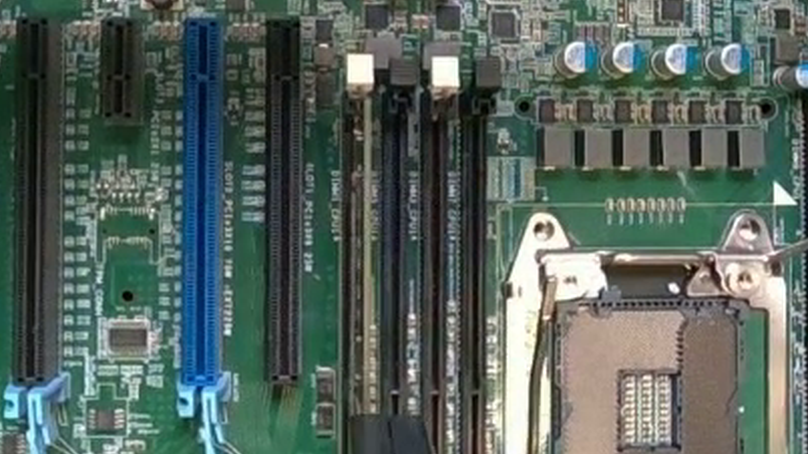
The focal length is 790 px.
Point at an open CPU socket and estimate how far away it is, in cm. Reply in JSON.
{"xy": [650, 394], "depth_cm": 20.9}
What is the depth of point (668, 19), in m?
0.213
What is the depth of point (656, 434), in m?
0.208
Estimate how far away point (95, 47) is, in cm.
20.5
